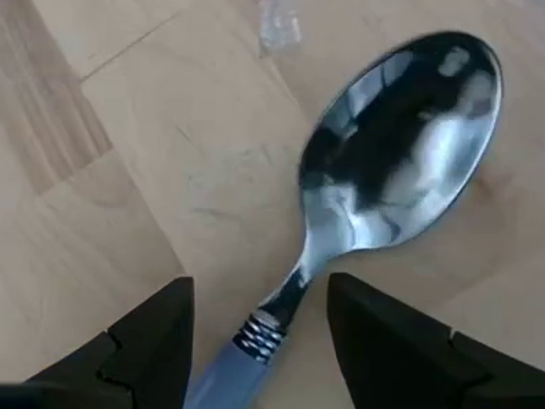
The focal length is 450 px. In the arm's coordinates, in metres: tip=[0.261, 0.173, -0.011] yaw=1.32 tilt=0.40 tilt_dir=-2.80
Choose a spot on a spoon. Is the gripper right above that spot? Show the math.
Spoon: pixel (397, 146)
Where the gripper would land: (257, 290)
Error right in the image ≈ 0.030 m
Error up in the image ≈ 0.032 m
Image right, in the arm's axes = (cos(yaw), sin(yaw)) = (cos(1.32), sin(1.32)) = (0.248, 0.969)
Image up, in the arm's axes = (-sin(yaw), cos(yaw)) = (-0.969, 0.248)
Move = error right × image right + error up × image up = 0.030 × (0.248, 0.969) + 0.032 × (-0.969, 0.248) = (-0.024, 0.037) m
Goal = tip + move = (0.261, 0.173) + (-0.024, 0.037) = (0.237, 0.210) m
Length of the move = √((-0.024)² + 0.037²) = 0.044 m
Lined up (within 0.02 m)? 0.044 ≥ 0.02, so no
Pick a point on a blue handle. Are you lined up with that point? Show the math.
Blue handle: pixel (222, 393)
Where the gripper would land: (257, 290)
Error right in the image ≈ -0.006 m
Error up in the image ≈ -0.023 m
Image right, in the arm's axes = (cos(yaw), sin(yaw)) = (cos(1.32), sin(1.32)) = (0.248, 0.969)
Image up, in the arm's axes = (-sin(yaw), cos(yaw)) = (-0.969, 0.248)
Move = error right × image right + error up × image up = -0.006 × (0.248, 0.969) + (-0.023) × (-0.969, 0.248) = (0.021, -0.012) m
Goal = tip + move = (0.261, 0.173) + (0.021, -0.012) = (0.282, 0.161) m
Length of the move = √(0.021² + (-0.012)²) = 0.024 m
Lined up (within 0.02 m)? 0.024 ≥ 0.02, so no
